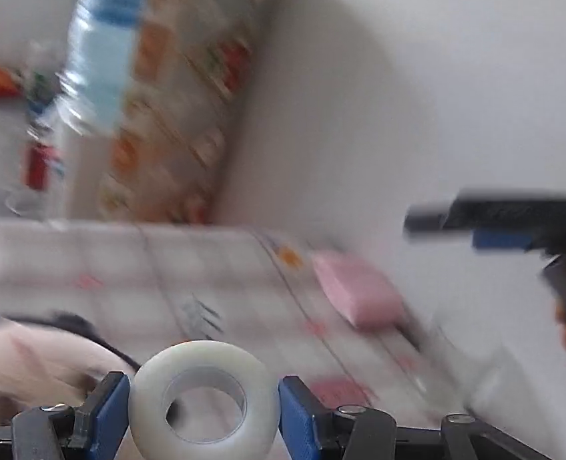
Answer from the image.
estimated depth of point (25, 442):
7.7 cm
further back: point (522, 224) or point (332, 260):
point (332, 260)
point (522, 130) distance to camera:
44.3 cm
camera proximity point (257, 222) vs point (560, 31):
point (560, 31)
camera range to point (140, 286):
45.5 cm
